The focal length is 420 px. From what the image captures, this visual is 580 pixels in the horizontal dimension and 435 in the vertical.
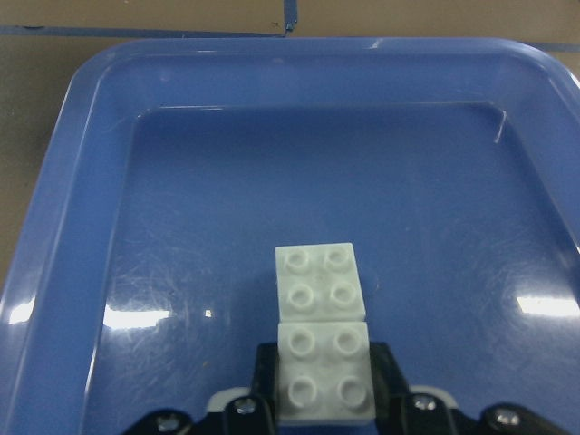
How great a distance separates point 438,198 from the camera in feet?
0.70

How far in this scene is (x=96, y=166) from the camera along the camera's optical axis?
19.7cm

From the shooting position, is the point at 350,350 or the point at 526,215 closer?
the point at 350,350

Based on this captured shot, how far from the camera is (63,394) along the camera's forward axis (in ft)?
0.49

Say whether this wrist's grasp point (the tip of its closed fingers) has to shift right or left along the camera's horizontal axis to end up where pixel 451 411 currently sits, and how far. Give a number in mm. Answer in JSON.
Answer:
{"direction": "right", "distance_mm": 31}

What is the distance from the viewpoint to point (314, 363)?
141 millimetres

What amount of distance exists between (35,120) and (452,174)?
233mm

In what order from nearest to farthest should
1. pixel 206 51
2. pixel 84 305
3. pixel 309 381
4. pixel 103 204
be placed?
pixel 309 381 → pixel 84 305 → pixel 103 204 → pixel 206 51

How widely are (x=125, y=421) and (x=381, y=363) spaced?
9.4 cm

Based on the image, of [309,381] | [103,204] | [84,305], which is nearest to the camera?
[309,381]

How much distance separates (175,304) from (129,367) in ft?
0.10

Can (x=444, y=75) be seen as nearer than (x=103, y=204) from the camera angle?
No

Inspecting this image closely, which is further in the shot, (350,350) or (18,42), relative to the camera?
(18,42)

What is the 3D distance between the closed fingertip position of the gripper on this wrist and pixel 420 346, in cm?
4.2

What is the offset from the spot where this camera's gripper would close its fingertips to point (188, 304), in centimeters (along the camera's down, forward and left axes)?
(-2.2, 1.7, 5.6)

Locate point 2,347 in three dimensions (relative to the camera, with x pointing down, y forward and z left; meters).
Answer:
(0.044, 0.136, 0.096)

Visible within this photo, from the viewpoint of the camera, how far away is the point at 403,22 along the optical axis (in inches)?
12.26

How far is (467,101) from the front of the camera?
25.8 cm

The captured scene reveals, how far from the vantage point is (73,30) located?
0.29 meters

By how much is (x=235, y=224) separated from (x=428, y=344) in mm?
101

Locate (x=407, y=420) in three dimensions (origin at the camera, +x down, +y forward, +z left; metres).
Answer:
(0.053, 0.107, -0.029)

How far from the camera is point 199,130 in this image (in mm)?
234

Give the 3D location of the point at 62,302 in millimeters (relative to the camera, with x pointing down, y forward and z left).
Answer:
(33, 158, 88)

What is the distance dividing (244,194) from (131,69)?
0.09 m

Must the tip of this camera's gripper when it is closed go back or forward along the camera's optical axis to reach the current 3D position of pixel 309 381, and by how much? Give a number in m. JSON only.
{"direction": "back", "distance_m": 0.024}

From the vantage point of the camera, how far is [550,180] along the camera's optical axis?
0.22m

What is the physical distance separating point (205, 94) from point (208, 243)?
94mm
